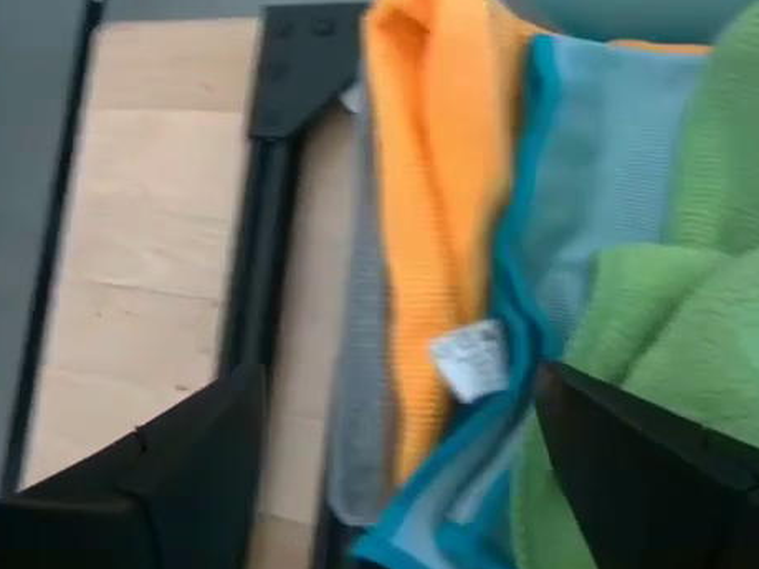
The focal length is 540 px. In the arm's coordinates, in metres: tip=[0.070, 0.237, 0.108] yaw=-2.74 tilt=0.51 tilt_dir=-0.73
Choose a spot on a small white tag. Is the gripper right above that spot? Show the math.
Small white tag: pixel (472, 358)
Spot straight below the gripper: (424, 381)
Error right in the picture ≈ 0.013 m
Error up in the picture ≈ 0.007 m
Picture right, in the arm's axes = (cos(yaw), sin(yaw)) = (cos(-2.74), sin(-2.74)) = (-0.920, -0.391)
Picture up, in the arm's axes = (-sin(yaw), cos(yaw)) = (0.391, -0.920)
Move = error right × picture right + error up × picture up = 0.013 × (-0.920, -0.391) + 0.007 × (0.391, -0.920) = (-0.009, -0.012) m
Target = tip + move = (0.070, 0.237) + (-0.009, -0.012) = (0.061, 0.225) m
Length of the move = √((-0.009)² + (-0.012)²) = 0.015 m
Lined up (within 0.02 m)? 0.015 < 0.02, so yes
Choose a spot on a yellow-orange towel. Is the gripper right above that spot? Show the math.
Yellow-orange towel: pixel (425, 209)
Spot straight below the gripper: (424, 381)
Error right in the picture ≈ 0.001 m
Error up in the picture ≈ 0.048 m
Picture right, in the arm's axes = (cos(yaw), sin(yaw)) = (cos(-2.74), sin(-2.74)) = (-0.920, -0.391)
Picture up, in the arm's axes = (-sin(yaw), cos(yaw)) = (0.391, -0.920)
Move = error right × picture right + error up × picture up = 0.001 × (-0.920, -0.391) + 0.048 × (0.391, -0.920) = (0.018, -0.045) m
Target = tip + move = (0.070, 0.237) + (0.018, -0.045) = (0.088, 0.192) m
Length of the move = √(0.018² + (-0.045)²) = 0.048 m
Lined up (within 0.02 m)? 0.048 ≥ 0.02, so no
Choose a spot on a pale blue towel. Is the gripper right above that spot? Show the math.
Pale blue towel: pixel (607, 143)
Spot straight below the gripper: (424, 381)
Error right in the picture ≈ 0.056 m
Error up in the picture ≈ 0.074 m
Picture right, in the arm's axes = (cos(yaw), sin(yaw)) = (cos(-2.74), sin(-2.74)) = (-0.920, -0.391)
Picture up, in the arm's axes = (-sin(yaw), cos(yaw)) = (0.391, -0.920)
Move = error right × picture right + error up × picture up = 0.056 × (-0.920, -0.391) + 0.074 × (0.391, -0.920) = (-0.023, -0.090) m
Target = tip + move = (0.070, 0.237) + (-0.023, -0.090) = (0.047, 0.147) m
Length of the move = √((-0.023)² + (-0.090)²) = 0.093 m
Lined up (within 0.02 m)? 0.093 ≥ 0.02, so no
